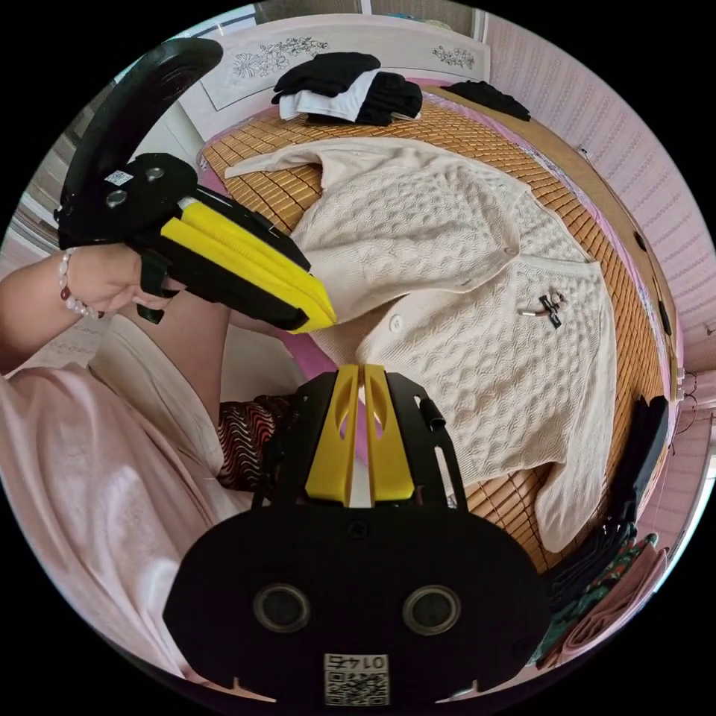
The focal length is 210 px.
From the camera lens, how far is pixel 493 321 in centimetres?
24.5

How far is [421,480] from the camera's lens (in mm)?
61

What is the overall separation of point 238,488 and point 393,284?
15.37 inches

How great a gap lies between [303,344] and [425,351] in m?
0.158

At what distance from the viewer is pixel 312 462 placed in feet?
0.221

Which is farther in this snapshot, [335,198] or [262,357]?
[262,357]

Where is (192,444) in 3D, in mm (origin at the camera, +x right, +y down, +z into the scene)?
(-216, 101, 209)

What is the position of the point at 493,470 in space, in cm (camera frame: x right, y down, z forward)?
(17.0, 13.5, 21.8)

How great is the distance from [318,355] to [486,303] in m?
0.235

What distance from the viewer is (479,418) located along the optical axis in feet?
0.749

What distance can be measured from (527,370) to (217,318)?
0.485 m

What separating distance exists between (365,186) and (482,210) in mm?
210

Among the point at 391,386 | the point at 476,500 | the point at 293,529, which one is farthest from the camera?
the point at 476,500

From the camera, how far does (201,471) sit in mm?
192

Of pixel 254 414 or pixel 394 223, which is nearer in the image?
pixel 394 223

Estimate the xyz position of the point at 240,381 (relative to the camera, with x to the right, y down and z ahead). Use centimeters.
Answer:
(-53.4, 6.9, 84.4)

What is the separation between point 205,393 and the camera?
0.259 metres

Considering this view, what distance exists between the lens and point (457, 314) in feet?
0.801

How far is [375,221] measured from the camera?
0.277m

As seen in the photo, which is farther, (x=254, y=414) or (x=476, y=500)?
(x=254, y=414)

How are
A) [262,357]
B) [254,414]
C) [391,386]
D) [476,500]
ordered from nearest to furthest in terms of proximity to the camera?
[391,386] → [476,500] → [254,414] → [262,357]

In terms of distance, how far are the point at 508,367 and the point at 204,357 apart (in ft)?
1.425

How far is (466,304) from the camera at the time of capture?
0.246 meters
